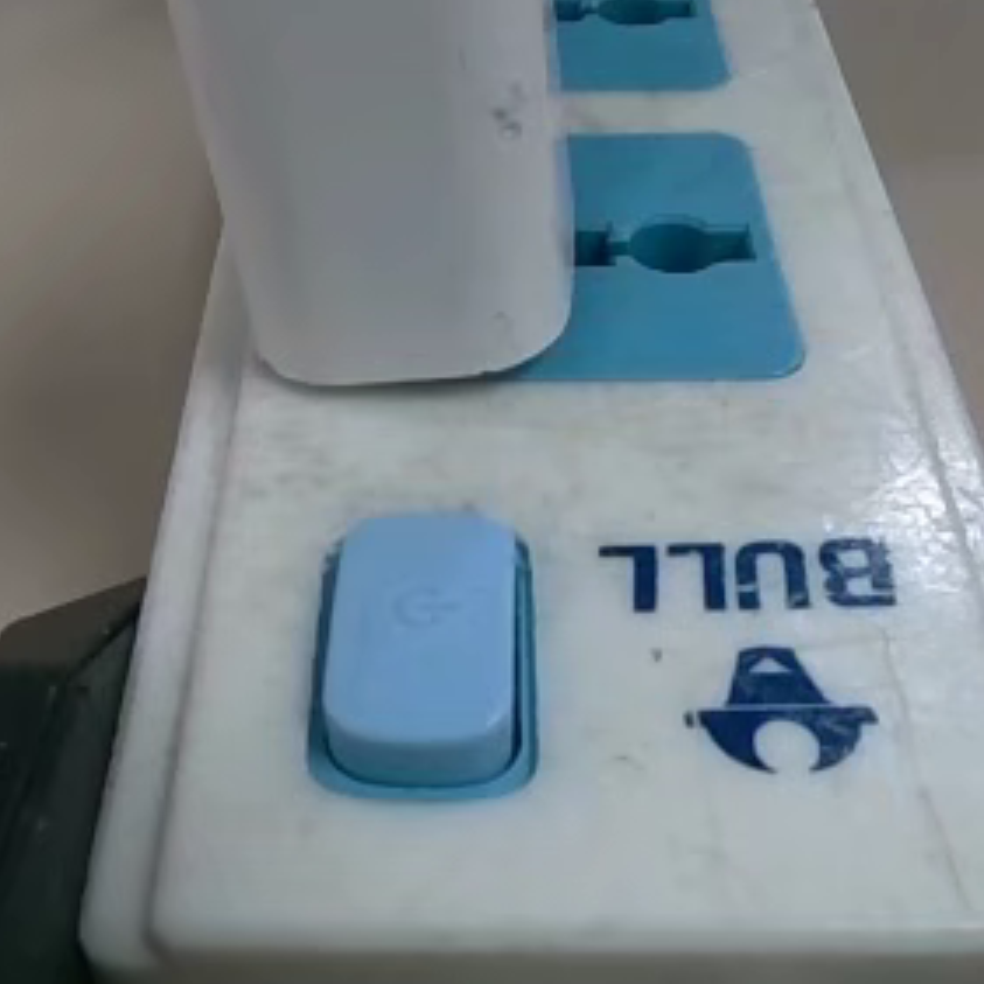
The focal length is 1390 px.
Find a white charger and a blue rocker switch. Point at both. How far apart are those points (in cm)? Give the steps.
White charger: at (344, 8), depth ≈ 8.0 cm
Blue rocker switch: at (425, 653), depth ≈ 8.1 cm
Offset across the image ≈ 3.8 cm
Depth offset = 8.1 - 8.0 = 0.1 cm
Distance = √(offset across the image² + depth offset²) = √(3.8² + 0.1²) = 3.8 cm
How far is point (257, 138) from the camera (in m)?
0.09
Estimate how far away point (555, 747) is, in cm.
8.1
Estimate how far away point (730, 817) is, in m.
0.08
